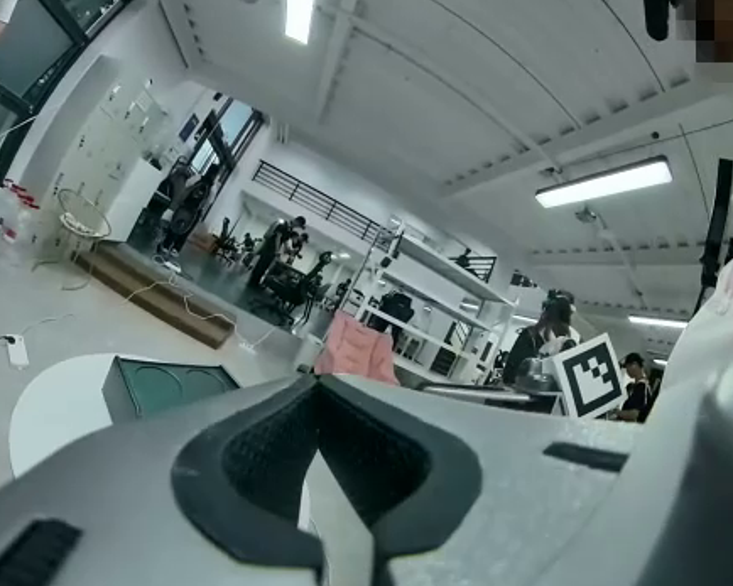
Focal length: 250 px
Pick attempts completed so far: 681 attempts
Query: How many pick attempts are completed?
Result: 681 attempts have been completed so far.
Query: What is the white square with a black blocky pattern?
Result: It is a fiducial marker, similar to an AR tag.
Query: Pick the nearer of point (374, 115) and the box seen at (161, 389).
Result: the box seen at (161, 389)
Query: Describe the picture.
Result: A tilted wide-angle view shows a bright indoor workspace with people, white shelving, ceiling lights and a dark-edged gripper part in the foreground.
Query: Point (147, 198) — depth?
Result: 227 centimetres
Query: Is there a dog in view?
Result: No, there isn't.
